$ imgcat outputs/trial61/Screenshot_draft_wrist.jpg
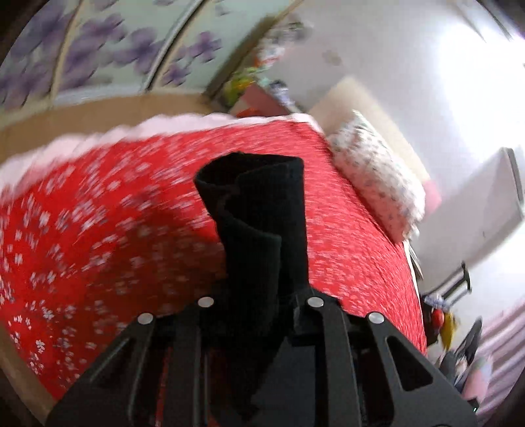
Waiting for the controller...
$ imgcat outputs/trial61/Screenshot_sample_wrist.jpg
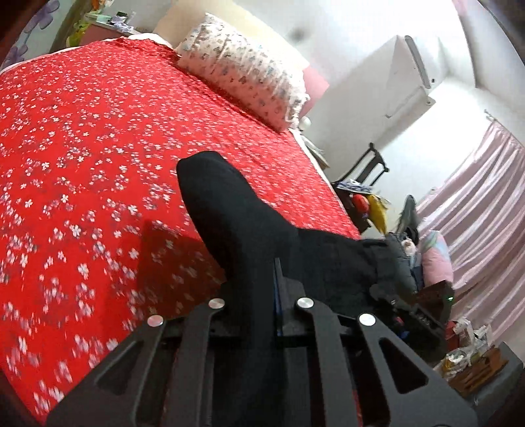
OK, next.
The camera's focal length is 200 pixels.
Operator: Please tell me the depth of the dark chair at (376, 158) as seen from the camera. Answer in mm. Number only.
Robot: 1723
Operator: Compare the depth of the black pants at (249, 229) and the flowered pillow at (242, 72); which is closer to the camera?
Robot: black pants
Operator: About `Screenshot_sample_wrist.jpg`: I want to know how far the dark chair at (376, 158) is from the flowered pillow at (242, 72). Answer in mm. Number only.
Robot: 1567
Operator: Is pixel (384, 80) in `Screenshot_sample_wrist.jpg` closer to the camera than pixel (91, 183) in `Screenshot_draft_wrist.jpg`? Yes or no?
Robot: no
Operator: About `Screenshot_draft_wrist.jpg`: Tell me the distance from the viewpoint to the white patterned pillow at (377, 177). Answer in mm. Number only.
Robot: 980
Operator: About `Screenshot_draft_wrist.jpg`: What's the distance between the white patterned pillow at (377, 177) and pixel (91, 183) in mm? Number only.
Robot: 1182
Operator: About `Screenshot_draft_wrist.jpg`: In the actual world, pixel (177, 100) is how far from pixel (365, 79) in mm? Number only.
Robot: 1633
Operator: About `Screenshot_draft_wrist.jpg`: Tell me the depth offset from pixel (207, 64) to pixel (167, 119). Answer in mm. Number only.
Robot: -1041
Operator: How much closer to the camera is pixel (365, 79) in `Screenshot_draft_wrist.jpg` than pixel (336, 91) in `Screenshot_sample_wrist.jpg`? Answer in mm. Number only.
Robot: 288
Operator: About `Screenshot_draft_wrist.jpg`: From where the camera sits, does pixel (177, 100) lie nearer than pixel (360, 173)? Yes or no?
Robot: no
